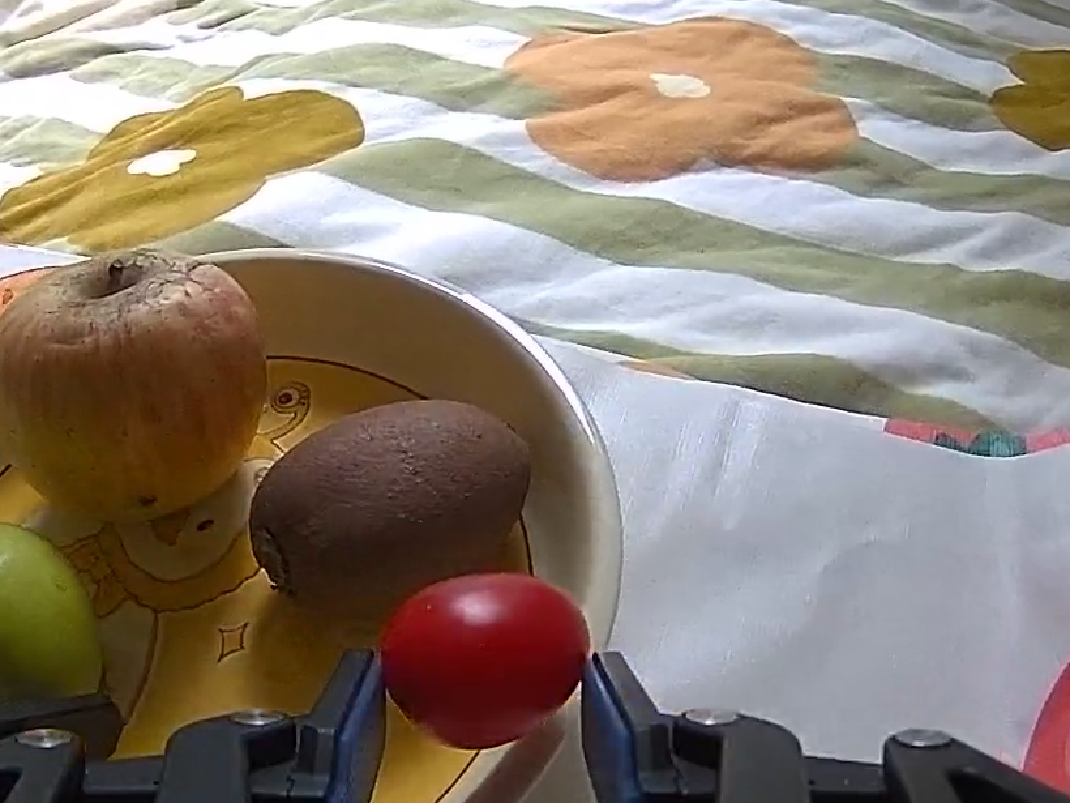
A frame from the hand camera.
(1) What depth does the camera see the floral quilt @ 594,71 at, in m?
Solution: Approximately 0.745 m.
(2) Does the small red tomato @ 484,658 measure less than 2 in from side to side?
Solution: Yes.
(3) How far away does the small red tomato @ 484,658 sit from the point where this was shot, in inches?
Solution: Approximately 5.3 in.
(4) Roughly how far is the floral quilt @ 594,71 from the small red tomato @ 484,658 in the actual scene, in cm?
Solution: Approximately 70.0 cm.
